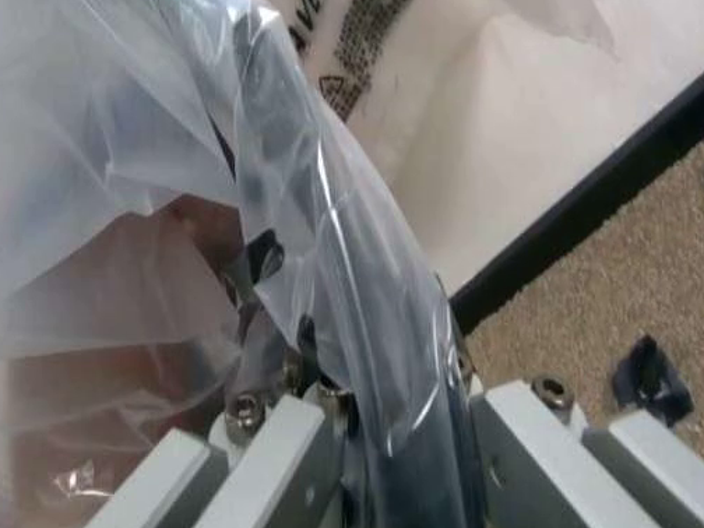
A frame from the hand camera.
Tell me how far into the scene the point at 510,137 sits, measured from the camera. 0.406m.
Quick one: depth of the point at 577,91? 0.392m.
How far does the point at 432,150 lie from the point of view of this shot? 0.396m.
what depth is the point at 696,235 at 0.400m.
